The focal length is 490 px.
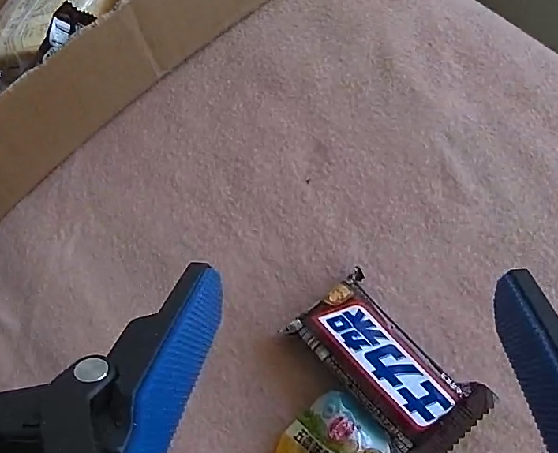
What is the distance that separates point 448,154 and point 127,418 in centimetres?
17.6

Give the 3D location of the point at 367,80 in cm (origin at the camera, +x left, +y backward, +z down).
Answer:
(-4.2, -22.4, -7.0)

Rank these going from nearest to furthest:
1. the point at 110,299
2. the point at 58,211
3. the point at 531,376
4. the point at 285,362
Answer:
the point at 531,376
the point at 285,362
the point at 110,299
the point at 58,211

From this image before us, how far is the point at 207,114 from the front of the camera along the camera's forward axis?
234 millimetres

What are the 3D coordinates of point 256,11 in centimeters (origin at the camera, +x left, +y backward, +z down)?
(1.5, -25.8, -12.1)

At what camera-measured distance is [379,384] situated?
0.513ft

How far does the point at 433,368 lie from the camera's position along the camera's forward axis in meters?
0.16

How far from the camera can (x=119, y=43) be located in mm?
205

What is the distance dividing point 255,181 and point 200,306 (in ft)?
0.37

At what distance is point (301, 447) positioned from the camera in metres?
0.16

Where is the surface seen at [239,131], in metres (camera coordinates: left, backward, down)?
(0.019, -0.227, -0.044)

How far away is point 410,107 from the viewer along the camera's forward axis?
215mm

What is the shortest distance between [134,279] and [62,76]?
0.10 m

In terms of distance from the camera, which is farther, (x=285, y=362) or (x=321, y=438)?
(x=285, y=362)

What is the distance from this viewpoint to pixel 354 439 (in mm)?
154

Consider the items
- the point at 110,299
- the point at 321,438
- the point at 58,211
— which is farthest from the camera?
the point at 58,211

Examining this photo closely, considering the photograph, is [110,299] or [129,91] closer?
[110,299]

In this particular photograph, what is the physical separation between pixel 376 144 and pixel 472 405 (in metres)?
0.12

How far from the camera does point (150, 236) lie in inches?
8.41

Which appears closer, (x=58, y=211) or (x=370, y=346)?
(x=370, y=346)

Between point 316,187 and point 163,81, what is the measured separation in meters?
0.11

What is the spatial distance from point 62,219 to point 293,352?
12.8cm

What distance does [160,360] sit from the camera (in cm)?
8.7
